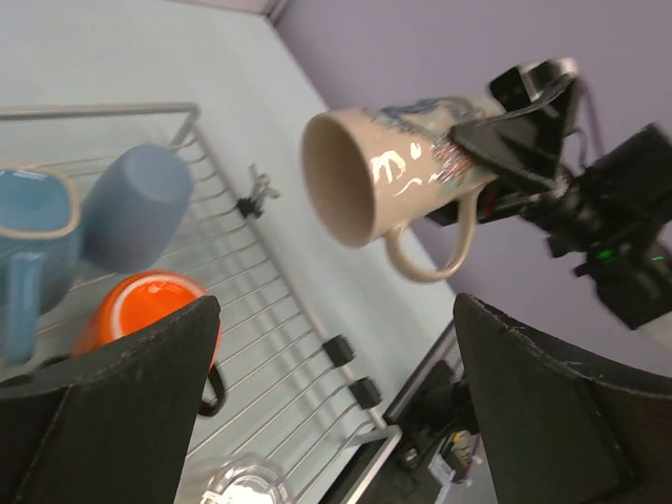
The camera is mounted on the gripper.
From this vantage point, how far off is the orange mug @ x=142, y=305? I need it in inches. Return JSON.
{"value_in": 10.8}
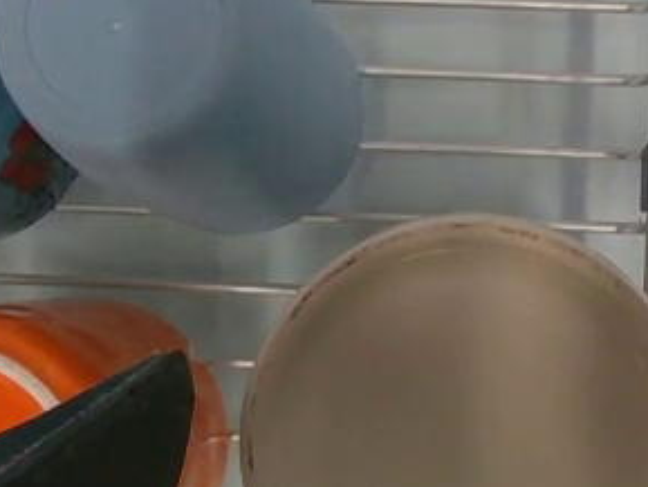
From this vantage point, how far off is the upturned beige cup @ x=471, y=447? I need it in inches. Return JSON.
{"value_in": 5.4}
